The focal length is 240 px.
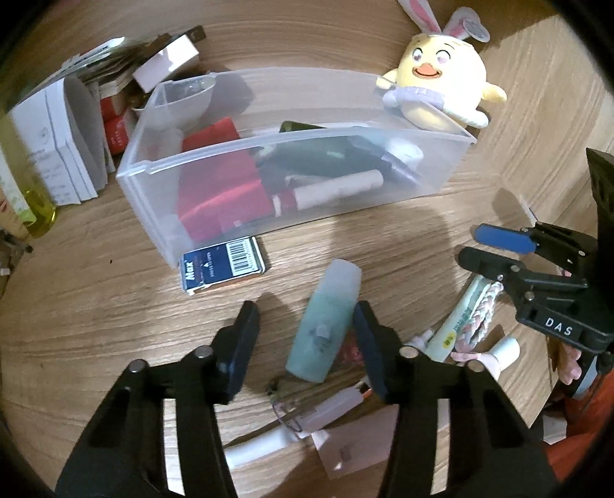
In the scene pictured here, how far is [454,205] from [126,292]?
11.67 inches

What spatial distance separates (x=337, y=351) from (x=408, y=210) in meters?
0.14

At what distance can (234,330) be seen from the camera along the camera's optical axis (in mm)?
89

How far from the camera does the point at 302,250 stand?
6.15 inches

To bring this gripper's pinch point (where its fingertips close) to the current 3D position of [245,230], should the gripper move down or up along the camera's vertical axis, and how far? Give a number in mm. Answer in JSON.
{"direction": "up", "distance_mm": 46}

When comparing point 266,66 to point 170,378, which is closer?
point 170,378

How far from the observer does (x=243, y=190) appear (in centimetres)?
11.7

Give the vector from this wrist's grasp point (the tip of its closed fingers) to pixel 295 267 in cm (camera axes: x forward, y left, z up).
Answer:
(1.7, 0.7, 2.2)

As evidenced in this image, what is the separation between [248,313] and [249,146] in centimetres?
7.5

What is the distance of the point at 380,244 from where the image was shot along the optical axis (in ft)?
0.55

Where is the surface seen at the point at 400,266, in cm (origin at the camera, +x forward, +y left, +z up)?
(15.7, -6.6, -1.3)

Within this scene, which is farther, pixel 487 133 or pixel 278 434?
pixel 487 133

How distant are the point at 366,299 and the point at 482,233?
135 millimetres

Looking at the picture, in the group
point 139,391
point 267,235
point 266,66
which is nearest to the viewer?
point 139,391

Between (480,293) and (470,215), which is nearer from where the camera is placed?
(480,293)

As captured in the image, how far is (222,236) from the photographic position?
14.3cm

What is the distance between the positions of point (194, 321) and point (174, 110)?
0.20 meters

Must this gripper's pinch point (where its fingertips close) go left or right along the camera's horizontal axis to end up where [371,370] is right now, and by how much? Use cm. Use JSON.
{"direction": "right", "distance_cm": 2.5}

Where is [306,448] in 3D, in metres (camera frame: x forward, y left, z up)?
(0.086, 0.000, -0.101)

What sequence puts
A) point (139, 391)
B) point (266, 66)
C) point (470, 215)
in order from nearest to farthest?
point (139, 391) < point (470, 215) < point (266, 66)

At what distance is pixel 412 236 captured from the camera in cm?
17.5

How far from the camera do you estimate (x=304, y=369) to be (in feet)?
0.33

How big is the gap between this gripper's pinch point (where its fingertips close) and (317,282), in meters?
0.02

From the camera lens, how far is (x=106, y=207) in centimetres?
15.8

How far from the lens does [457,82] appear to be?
0.21 metres

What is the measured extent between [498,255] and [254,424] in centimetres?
18.6

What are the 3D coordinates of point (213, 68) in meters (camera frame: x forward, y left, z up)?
(0.237, 0.128, 0.247)
